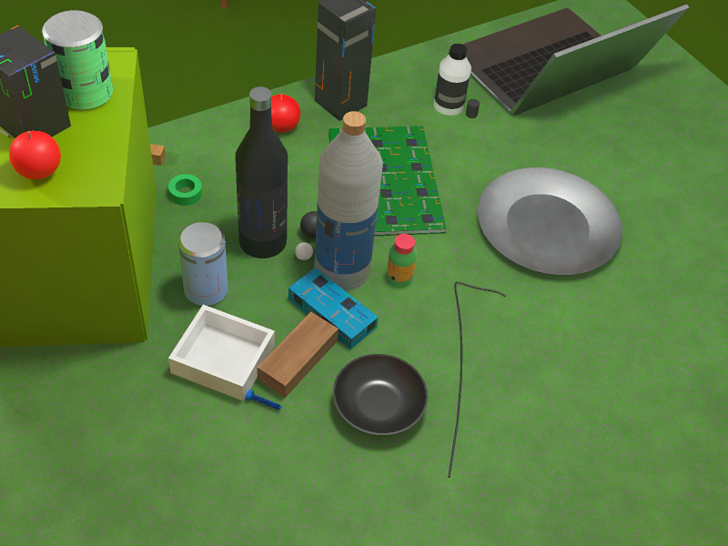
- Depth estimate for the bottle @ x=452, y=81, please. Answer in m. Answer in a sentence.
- The camera sees the bottle @ x=452, y=81 at a depth of 1.70m.
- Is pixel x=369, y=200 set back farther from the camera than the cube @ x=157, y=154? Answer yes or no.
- no
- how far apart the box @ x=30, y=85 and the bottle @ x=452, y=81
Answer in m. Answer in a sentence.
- Between the box @ x=30, y=85 and the bottle @ x=452, y=81, the distance is 0.78m.
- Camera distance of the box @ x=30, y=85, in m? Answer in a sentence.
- The distance between the camera and the box @ x=30, y=85 comes out to 1.17m.
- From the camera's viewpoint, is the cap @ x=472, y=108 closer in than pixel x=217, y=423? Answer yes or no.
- no
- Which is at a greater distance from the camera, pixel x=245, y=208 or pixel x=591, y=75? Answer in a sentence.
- Comparing pixel x=591, y=75 and pixel x=245, y=208, the more distant object is pixel x=591, y=75.
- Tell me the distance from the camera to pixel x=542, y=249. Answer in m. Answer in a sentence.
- Measured from the camera, pixel x=542, y=249 is 1.56m away.
